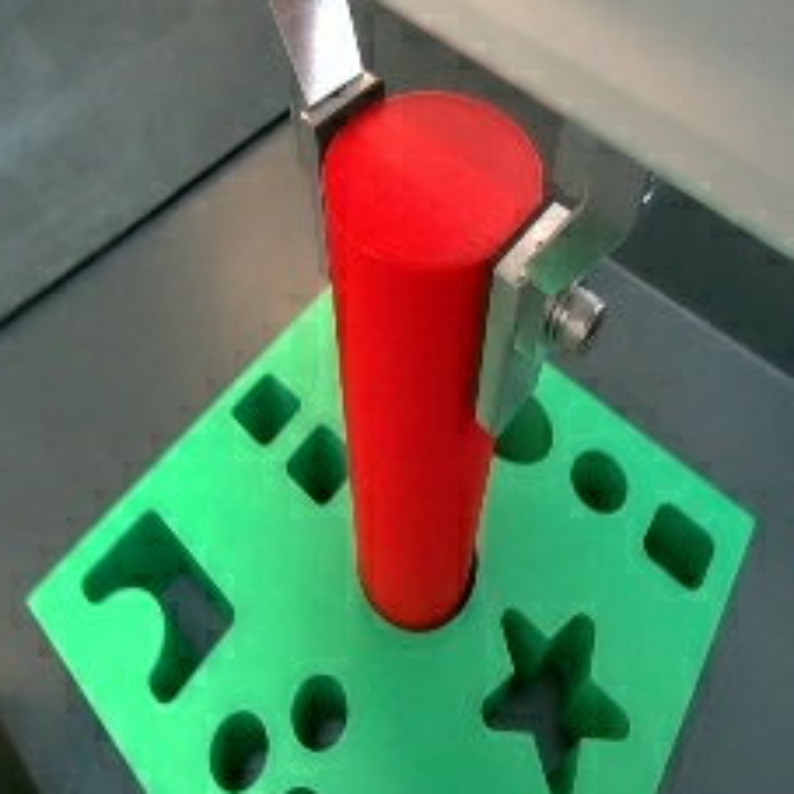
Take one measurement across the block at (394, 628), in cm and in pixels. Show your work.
Real span ≈ 24.9 cm
Opposite edges: (101, 518), (677, 736)
Span in pixels = √((677 − 101)² + (736 − 518)²) = 616 px
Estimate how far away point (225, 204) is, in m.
0.421
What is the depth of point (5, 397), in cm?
33.7
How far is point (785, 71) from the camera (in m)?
0.061
